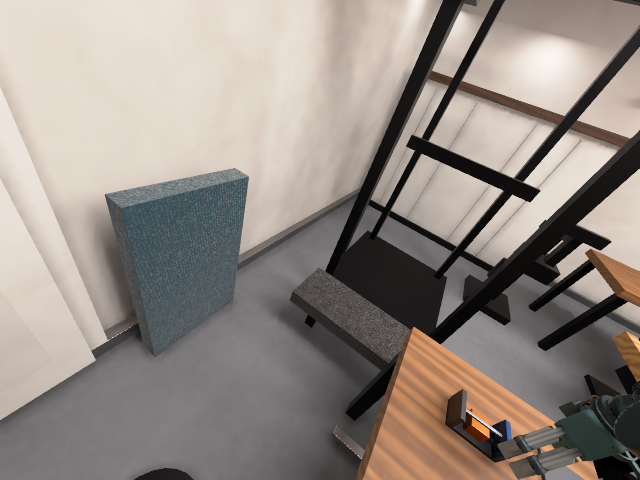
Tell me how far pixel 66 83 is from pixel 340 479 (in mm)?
1720

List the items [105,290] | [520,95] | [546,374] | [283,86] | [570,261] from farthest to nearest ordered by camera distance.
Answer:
[570,261] → [520,95] → [546,374] → [283,86] → [105,290]

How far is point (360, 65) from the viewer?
1.811 meters

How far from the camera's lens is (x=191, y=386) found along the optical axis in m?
1.171

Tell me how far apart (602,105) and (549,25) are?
3.052ft

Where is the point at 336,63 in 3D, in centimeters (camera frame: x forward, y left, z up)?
(155.9, -10.7, 114.1)

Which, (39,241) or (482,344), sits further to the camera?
(482,344)

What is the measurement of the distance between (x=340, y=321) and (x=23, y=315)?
1170 millimetres

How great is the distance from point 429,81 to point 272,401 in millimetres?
3132

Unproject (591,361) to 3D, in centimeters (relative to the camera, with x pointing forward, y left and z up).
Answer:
(219.0, -246.5, -110.3)

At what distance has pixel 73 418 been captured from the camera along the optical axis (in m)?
0.974

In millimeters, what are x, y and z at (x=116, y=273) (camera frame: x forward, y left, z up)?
(1065, 898, -148)

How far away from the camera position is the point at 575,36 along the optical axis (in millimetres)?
2274

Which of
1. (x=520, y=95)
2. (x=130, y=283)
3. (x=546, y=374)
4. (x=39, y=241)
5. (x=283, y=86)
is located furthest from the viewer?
(x=520, y=95)

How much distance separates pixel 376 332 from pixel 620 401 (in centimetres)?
87.8

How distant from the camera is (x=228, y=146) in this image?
120.1 cm

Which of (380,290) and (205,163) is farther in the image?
(380,290)

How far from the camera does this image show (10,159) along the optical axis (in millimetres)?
596

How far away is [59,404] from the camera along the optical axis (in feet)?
3.257

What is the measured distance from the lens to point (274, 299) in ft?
5.590

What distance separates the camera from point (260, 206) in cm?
171.2

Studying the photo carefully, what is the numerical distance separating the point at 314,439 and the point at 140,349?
0.974 m
